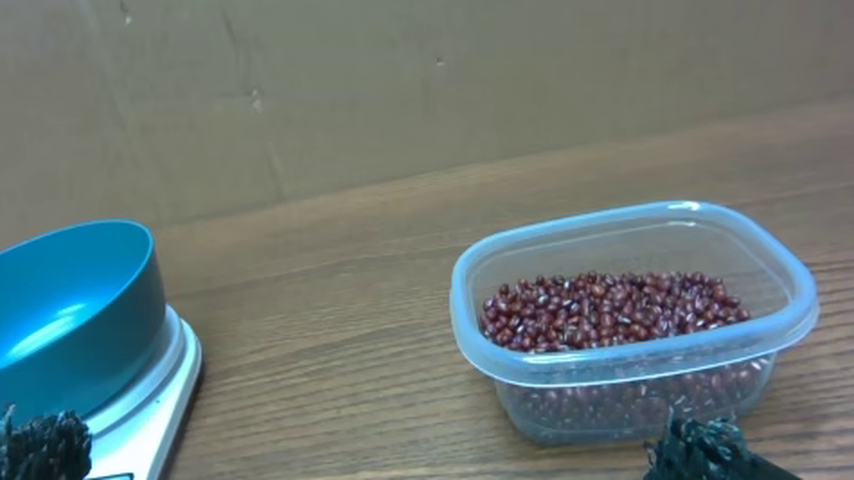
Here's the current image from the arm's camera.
Can you tell me the distance from the gripper's fingers to the white scale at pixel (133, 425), in cm? Use a full sentence.
From the end effector fingertips to the white scale it is 29.9 cm.
Can you tell me the distance from the gripper's fingers to the blue bowl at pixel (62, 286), in cm? Use a full sentence.
From the end effector fingertips to the blue bowl it is 40.8 cm.
